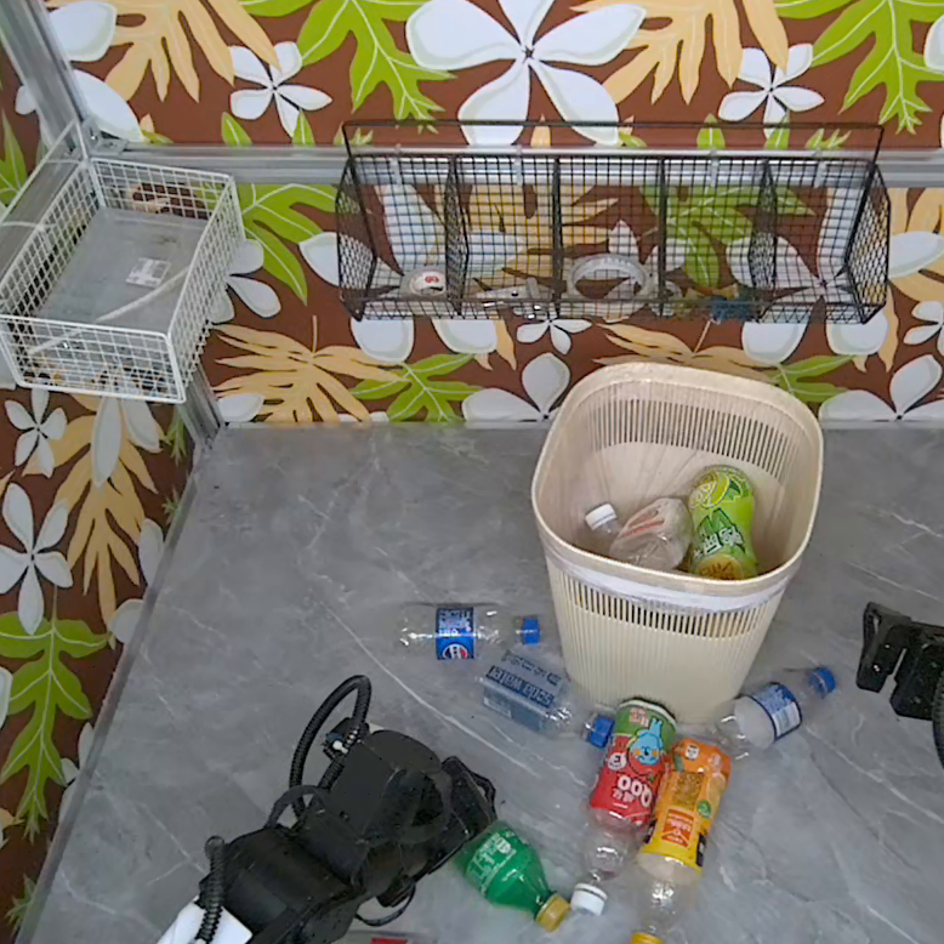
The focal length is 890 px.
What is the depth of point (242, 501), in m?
1.150
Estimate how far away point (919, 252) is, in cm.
104.2
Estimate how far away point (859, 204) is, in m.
0.955
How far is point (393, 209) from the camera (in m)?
0.972
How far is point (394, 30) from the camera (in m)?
0.852
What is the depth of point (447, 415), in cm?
126.3
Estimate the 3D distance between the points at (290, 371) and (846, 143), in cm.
74.5
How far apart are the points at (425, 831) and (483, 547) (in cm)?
47.9
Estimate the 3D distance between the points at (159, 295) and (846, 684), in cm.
81.0
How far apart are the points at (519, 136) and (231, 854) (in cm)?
73.5
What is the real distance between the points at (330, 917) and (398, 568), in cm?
55.2
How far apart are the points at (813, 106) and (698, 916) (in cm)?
80.9
